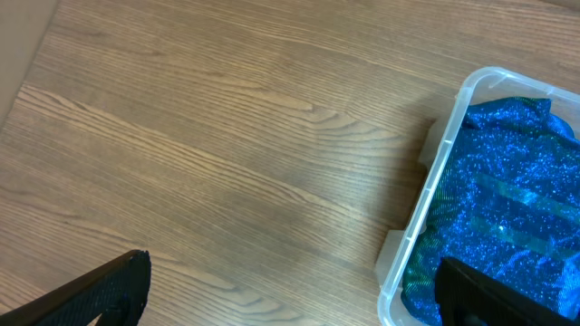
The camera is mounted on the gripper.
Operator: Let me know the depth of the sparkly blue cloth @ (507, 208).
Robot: The distance from the camera to the sparkly blue cloth @ (507, 208) is 11.1 in.
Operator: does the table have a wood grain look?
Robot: yes, the surface has a wood grain pattern.
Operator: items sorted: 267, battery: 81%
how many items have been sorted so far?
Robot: 267 items
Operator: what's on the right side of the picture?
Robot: it's a clear plastic bin with something shiny and blue in it.
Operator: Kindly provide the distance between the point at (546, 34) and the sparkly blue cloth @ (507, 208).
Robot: The estimated distance from the sparkly blue cloth @ (507, 208) to the point at (546, 34) is 12.1 in.
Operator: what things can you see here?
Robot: i can see a wood-look surface, a clear plastic bin, some shiny blue material in it, and two dark gripper tips.
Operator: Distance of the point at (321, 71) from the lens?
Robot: The distance between the camera and the point at (321, 71) comes out to 17.4 in.
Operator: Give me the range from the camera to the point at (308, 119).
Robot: The point at (308, 119) appears at a camera distance of 17.2 in.
